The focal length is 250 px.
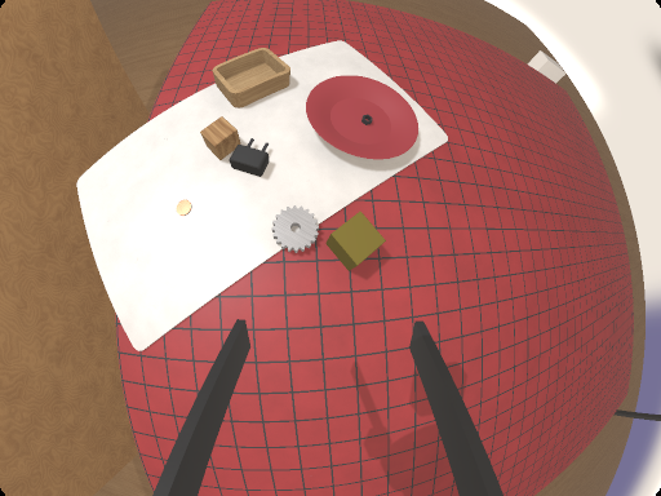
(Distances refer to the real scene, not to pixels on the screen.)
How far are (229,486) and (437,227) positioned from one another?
0.41 m

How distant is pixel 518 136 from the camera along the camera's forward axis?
379 mm

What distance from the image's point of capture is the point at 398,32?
0.40 metres

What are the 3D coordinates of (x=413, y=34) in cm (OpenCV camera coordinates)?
(18.7, -47.9, 40.6)

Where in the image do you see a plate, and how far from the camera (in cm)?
[347, 110], 30.7 cm

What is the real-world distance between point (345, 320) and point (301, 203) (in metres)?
0.13

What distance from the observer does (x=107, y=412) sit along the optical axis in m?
0.40

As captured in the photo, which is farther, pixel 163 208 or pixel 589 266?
pixel 589 266

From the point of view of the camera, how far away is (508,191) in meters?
0.33

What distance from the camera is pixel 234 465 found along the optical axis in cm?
19.6

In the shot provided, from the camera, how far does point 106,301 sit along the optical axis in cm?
51.4

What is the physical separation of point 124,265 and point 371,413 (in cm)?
32.3

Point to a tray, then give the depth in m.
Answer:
(251, 72), 0.302 m

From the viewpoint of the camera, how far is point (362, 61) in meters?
0.34

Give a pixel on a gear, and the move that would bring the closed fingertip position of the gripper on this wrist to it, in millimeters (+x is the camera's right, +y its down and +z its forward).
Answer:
(291, 221), offset (-40, -60, 161)

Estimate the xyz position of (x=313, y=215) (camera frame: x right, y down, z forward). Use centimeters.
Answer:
(-1.8, -3.4, 25.9)

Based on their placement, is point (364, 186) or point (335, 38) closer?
point (364, 186)

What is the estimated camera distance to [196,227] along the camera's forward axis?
0.25 m

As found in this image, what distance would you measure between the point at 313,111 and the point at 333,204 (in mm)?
123

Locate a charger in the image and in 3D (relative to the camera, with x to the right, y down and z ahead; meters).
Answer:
(249, 159), at (-0.086, -0.095, 0.251)

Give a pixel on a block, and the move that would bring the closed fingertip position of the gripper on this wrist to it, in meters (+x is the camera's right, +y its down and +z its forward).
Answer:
(354, 240), offset (0.022, -0.040, 0.141)

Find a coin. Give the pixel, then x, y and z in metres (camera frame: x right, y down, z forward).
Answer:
(183,207), at (-0.163, -0.045, 0.248)

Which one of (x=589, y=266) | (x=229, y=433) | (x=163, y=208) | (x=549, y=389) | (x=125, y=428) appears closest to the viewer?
(x=229, y=433)
